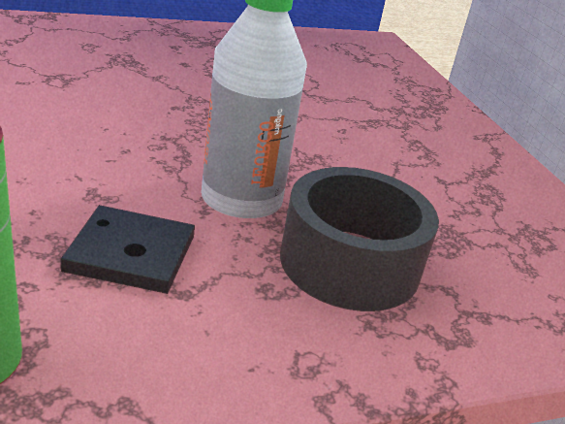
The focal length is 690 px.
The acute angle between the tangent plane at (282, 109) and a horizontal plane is 90 degrees.
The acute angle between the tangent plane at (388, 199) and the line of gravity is 0 degrees.
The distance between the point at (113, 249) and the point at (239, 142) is 0.109 m.
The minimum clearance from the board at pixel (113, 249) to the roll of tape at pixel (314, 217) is 0.060 m.
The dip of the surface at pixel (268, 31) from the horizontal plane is 60 degrees.
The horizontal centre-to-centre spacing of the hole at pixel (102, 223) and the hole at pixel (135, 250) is 0.035 m.
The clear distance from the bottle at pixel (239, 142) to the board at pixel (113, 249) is 0.037 m.
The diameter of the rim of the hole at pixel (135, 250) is 0.014 m.
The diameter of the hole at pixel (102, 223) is 0.008 m.
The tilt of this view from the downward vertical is 57 degrees.
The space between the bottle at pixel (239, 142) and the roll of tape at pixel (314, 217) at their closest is 0.025 m.
